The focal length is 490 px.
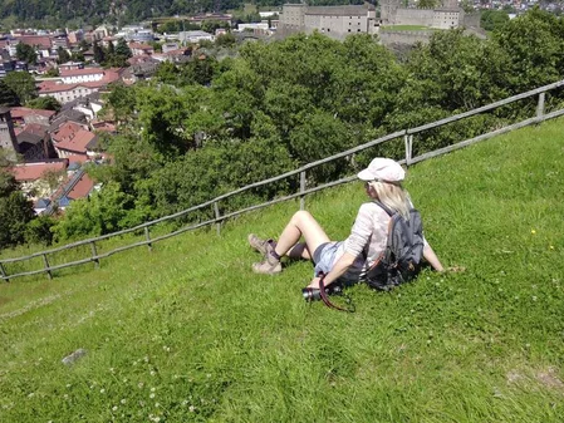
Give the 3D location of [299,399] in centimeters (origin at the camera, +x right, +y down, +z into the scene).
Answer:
(13, 143, 368)

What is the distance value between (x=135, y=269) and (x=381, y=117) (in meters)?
18.4

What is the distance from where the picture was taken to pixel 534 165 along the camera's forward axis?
21.8ft

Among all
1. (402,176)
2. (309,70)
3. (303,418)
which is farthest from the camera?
(309,70)

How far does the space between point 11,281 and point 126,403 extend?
12496 mm

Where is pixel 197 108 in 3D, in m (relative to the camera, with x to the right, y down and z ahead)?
(-4.87, -5.99, 28.56)

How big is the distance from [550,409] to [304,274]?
295cm

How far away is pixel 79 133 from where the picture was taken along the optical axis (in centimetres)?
7384

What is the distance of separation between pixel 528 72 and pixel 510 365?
72.3ft

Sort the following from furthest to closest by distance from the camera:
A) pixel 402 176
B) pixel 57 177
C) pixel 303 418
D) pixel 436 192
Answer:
pixel 57 177 → pixel 436 192 → pixel 402 176 → pixel 303 418

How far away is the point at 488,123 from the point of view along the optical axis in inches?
700

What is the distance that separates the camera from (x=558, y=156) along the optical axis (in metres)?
6.72

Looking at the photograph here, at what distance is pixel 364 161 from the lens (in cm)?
2158

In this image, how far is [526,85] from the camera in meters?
22.3

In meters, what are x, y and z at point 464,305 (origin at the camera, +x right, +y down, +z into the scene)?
(1.60, 0.82, 4.19)

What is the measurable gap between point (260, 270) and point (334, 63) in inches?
927

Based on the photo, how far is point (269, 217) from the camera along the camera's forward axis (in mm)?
10141

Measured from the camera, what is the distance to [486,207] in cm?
577

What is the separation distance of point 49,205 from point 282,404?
45.6 m

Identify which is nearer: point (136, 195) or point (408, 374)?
point (408, 374)

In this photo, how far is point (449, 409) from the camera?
328cm

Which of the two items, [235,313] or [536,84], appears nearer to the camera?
[235,313]

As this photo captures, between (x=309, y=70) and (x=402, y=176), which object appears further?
(x=309, y=70)
